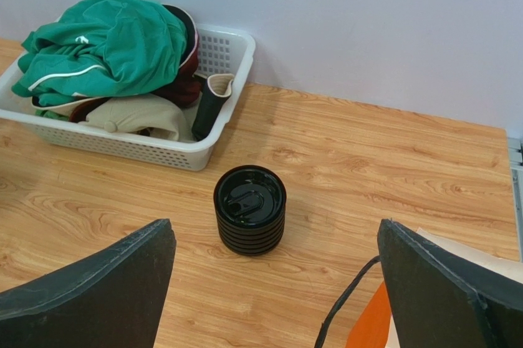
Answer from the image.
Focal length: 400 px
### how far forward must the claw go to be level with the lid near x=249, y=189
About 9.7 inches along the axis.

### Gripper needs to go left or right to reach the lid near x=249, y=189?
Pretty sure it's left.

